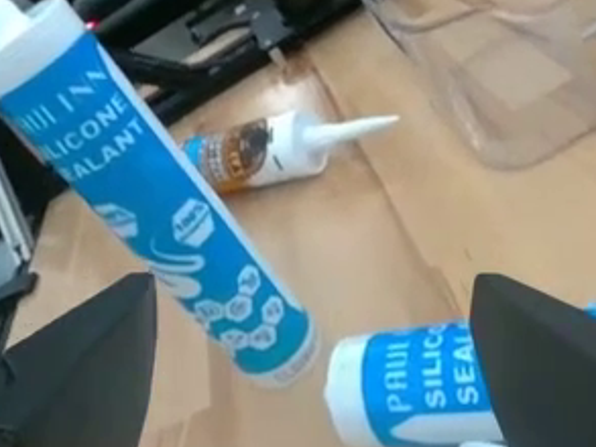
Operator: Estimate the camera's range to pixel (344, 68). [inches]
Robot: From the lens, pixel (344, 68) is about 23.2 inches away.
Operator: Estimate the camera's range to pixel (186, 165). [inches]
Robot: From the lens, pixel (186, 165) is about 11.4 inches away.
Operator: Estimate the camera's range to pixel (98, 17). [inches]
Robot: From the lens, pixel (98, 17) is about 40.4 inches away.
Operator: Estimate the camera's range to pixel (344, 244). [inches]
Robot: From the lens, pixel (344, 244) is about 16.1 inches away.
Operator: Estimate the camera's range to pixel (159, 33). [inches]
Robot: From the lens, pixel (159, 33) is about 39.5 inches away.
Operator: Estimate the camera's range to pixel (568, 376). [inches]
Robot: From the lens, pixel (568, 376) is about 3.2 inches away.
